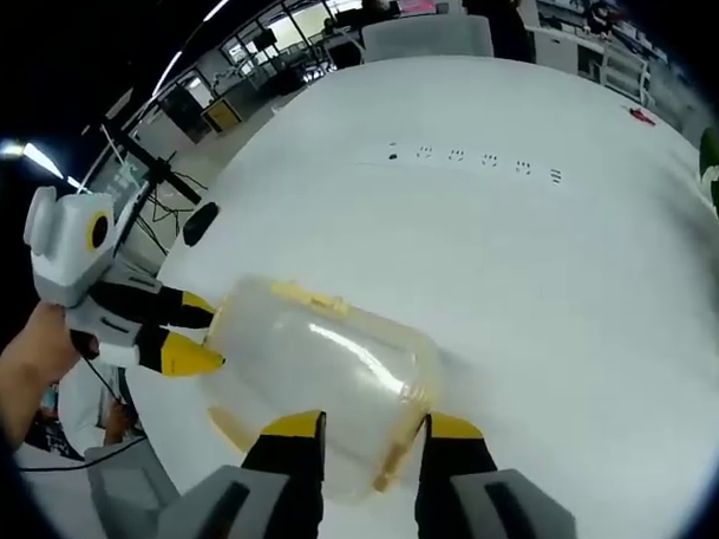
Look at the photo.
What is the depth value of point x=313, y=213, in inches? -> 12.3 inches
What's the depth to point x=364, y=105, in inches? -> 17.2 inches
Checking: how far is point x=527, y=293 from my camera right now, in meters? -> 0.173 meters
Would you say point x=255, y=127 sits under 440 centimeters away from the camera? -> yes
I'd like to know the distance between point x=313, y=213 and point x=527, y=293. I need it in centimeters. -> 26.0 centimeters
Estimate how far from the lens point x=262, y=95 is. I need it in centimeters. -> 340.4 centimeters
